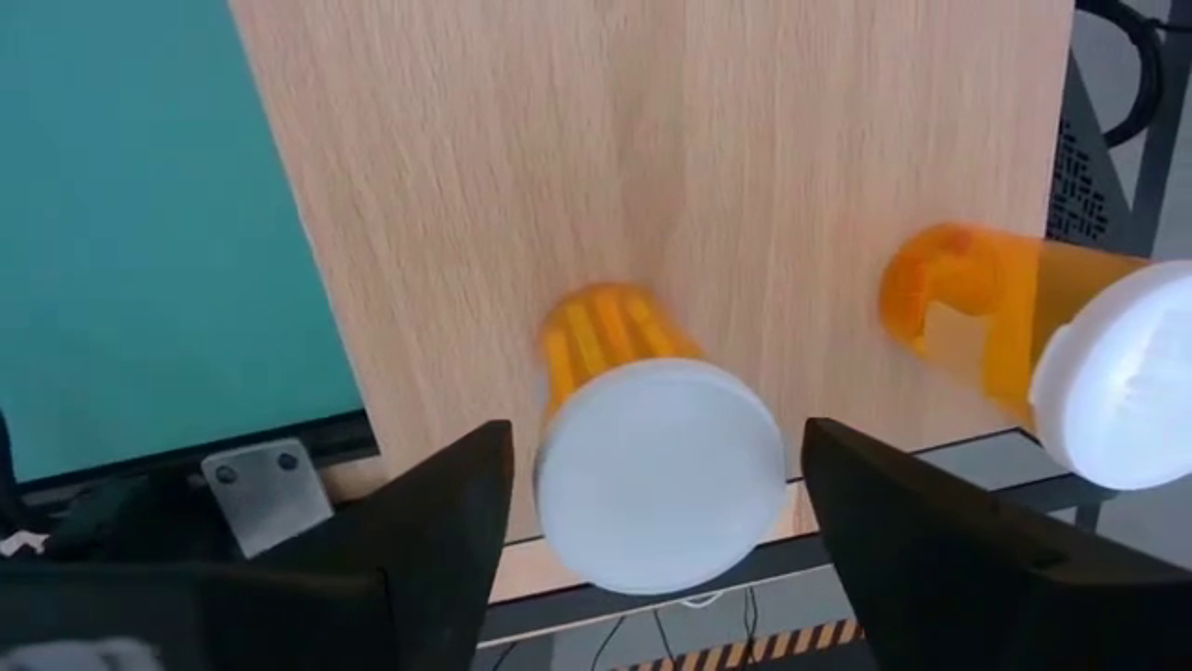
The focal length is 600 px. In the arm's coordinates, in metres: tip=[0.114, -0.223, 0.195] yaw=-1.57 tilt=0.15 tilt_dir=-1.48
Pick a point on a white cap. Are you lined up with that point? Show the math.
White cap: at (660, 474)
Where the gripper would land: (657, 440)
Gap right in the image ~ -0.002 m
Gap up in the image ~ 0.000 m
Image right, in the arm's axes = (cos(yaw), sin(yaw)) = (cos(-1.57), sin(-1.57)) = (0.001, -1.000)
Image up, in the arm's axes = (-sin(yaw), cos(yaw)) = (1.000, 0.001)
Move = gap right * image right + gap up * image up = -0.002 * (0.001, -1.000) + 0.000 * (1.000, 0.001) = (0.000, 0.002) m
New position = tip + move = (0.114, -0.223) + (0.000, 0.002) = (0.114, -0.221) m
Distance to move = sqrt(0.000**2 + 0.002**2) = 0.002 m
Lined up (within 0.02 m)? 0.002 < 0.02, so yes
